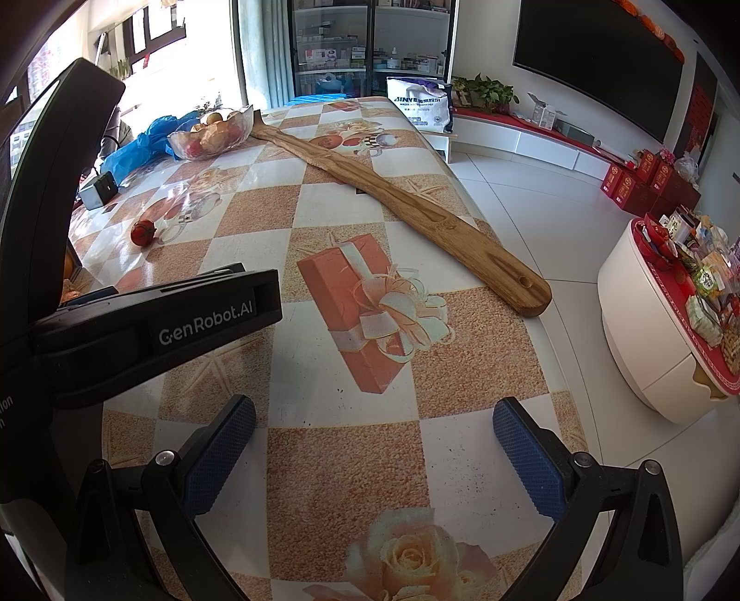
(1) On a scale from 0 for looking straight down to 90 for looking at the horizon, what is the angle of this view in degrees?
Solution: Approx. 38°
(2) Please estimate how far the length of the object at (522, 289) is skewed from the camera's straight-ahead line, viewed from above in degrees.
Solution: Approx. 36°
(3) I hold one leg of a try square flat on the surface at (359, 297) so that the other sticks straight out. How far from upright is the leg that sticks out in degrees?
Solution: Approx. 1°
